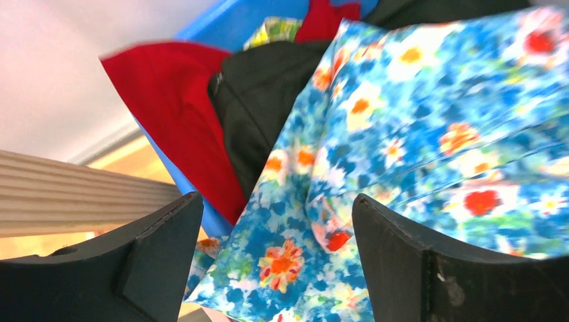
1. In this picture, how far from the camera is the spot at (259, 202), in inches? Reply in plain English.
Seen from the camera, the spot at (259, 202) lies at a depth of 8.7 in.
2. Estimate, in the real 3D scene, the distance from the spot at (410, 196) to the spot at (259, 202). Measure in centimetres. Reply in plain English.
The real-world distance between the spot at (410, 196) and the spot at (259, 202) is approximately 13.5 cm.
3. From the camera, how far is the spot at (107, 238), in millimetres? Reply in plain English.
The spot at (107, 238) appears at a camera distance of 88 mm.
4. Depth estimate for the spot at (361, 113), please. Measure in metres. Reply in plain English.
Relative to the camera, the spot at (361, 113) sits at a depth of 0.228 m.
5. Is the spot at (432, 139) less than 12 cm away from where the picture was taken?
no
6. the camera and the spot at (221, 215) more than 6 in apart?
yes
